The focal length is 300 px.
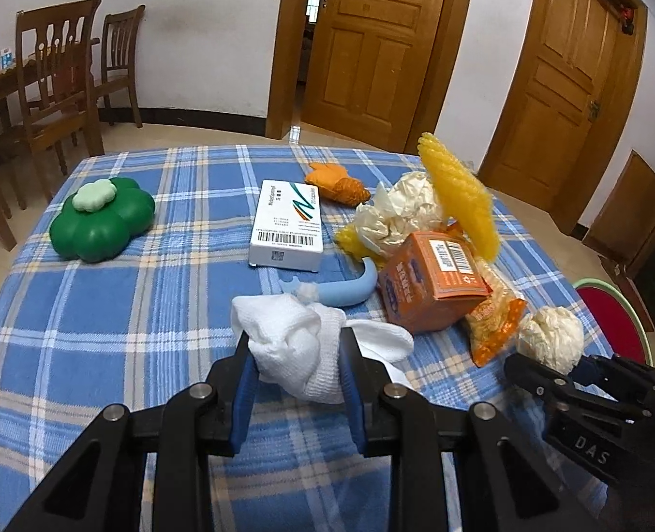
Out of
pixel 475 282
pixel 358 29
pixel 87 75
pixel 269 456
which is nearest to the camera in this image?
pixel 269 456

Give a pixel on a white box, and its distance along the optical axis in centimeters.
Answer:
(289,224), 21.1 centimeters

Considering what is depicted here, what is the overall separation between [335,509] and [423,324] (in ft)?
0.377

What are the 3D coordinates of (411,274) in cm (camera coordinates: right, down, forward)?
(4.9, 0.5, 16.6)

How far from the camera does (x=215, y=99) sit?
157.9 centimetres

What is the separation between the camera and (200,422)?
0.064 metres

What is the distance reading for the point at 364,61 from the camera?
1567mm

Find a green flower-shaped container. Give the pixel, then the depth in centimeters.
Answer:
[100, 217], 17.0 centimeters

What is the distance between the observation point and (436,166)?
18.1cm

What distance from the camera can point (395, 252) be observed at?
18.0cm

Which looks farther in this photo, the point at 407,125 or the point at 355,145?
the point at 355,145

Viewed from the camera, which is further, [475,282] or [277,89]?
[277,89]

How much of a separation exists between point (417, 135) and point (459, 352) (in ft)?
5.624

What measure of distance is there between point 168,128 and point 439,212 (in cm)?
207.5

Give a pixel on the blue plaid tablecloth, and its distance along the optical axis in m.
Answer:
[112,350], 0.134 m

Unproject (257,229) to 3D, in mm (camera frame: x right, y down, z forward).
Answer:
(-48, -26, 201)

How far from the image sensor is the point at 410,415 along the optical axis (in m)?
0.066

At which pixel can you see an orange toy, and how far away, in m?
[337,183], 0.258 m

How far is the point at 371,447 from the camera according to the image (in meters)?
0.064

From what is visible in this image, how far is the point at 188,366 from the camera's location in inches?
5.61

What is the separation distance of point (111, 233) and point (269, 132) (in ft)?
5.747

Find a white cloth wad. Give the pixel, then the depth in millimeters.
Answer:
[301,350], 100 millimeters
